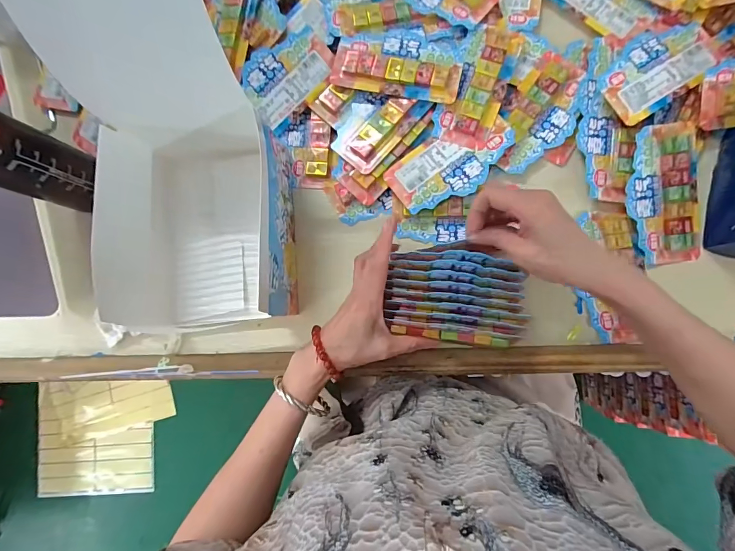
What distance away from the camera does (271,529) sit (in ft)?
0.954

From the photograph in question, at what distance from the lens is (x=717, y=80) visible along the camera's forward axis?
370 millimetres

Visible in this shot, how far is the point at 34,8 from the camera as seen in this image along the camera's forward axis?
1.010ft

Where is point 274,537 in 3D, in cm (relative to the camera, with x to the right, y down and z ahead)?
(-6.8, 19.2, 28.3)

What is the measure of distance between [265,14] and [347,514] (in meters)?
0.508

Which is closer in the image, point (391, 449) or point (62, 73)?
point (391, 449)

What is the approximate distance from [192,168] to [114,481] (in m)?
1.112

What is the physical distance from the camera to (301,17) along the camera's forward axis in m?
0.441

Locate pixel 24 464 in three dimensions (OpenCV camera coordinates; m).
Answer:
(-1.057, 0.583, 1.214)

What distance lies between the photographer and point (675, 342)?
27.5cm

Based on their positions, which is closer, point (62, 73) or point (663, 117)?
point (62, 73)

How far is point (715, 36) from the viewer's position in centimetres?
39.8

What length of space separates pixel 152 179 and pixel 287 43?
0.719ft

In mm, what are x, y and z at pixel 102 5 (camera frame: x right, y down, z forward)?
(-259, -266, 369)

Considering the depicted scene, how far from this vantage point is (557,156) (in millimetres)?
418

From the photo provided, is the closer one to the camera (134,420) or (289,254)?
(289,254)

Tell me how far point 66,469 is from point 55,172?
124.8cm

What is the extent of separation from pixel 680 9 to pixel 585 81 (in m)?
0.132

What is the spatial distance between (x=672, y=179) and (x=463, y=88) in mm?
243

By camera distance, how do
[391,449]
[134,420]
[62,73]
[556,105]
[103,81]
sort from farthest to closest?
1. [134,420]
2. [556,105]
3. [103,81]
4. [62,73]
5. [391,449]

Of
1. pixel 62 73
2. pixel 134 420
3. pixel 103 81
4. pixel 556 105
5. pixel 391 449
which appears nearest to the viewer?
pixel 391 449

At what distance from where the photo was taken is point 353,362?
14.36 inches

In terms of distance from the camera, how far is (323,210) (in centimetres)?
46.7
